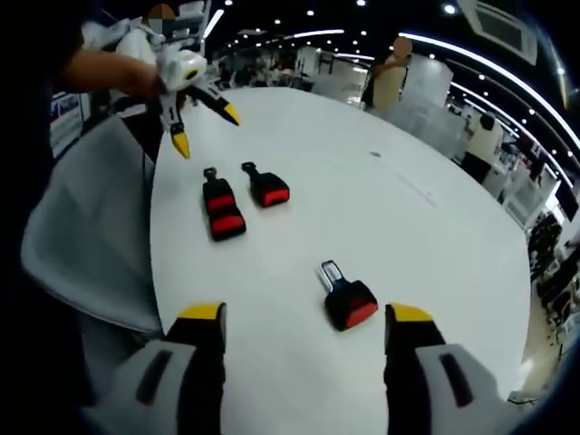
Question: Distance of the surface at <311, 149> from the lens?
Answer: ~50.5 centimeters

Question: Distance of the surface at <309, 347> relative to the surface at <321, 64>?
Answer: ~494.0 centimeters

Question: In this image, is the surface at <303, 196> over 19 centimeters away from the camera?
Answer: Yep

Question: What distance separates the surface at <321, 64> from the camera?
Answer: ~332.3 centimeters

